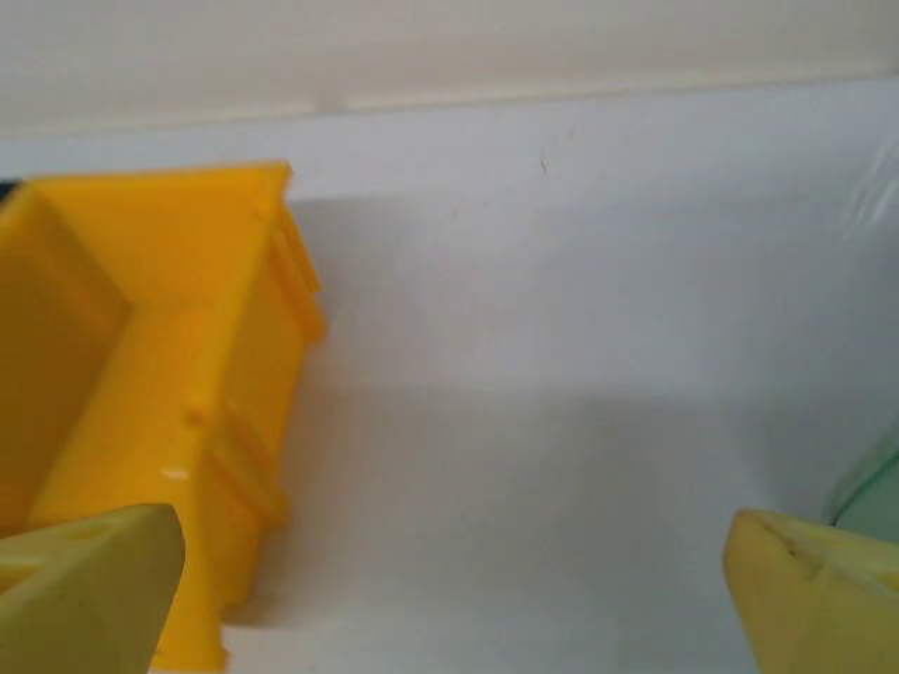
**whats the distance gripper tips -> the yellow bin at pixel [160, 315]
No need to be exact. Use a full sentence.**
The gap between the jaw tips and the yellow bin at pixel [160, 315] is about 244 millimeters.

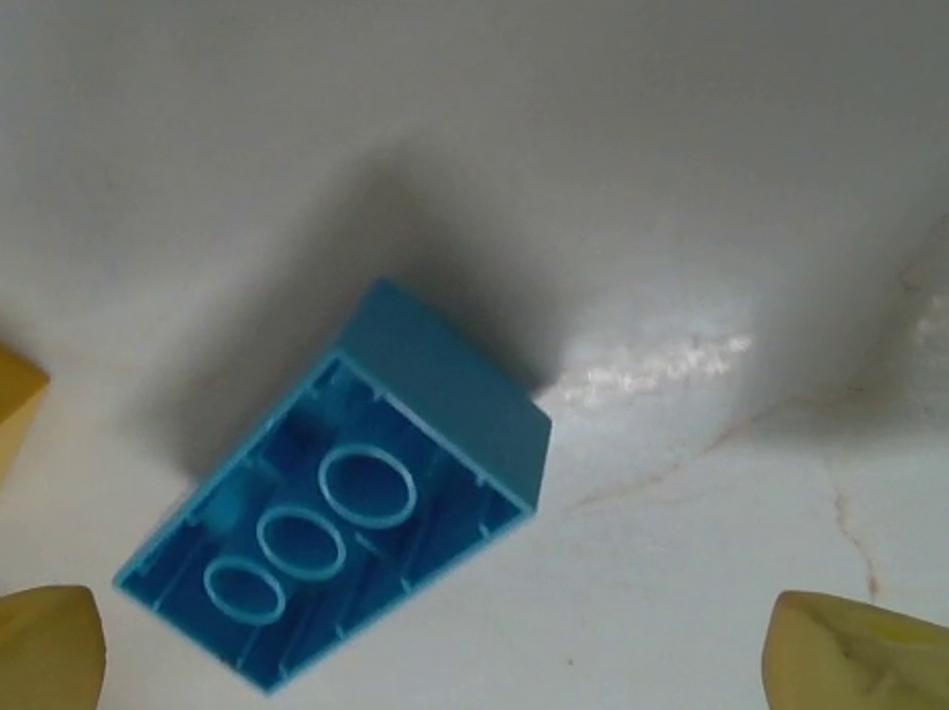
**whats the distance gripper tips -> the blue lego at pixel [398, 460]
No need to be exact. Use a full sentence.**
The gap between the jaw tips and the blue lego at pixel [398, 460] is about 20 millimeters.

